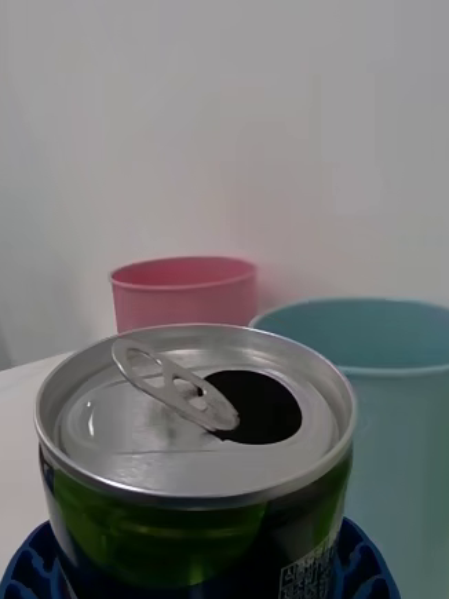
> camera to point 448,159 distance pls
47.5 cm
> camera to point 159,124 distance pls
75.7 cm
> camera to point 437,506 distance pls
34.2 cm
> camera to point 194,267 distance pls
68.2 cm
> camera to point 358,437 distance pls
32.5 cm
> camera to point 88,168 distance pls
92.5 cm
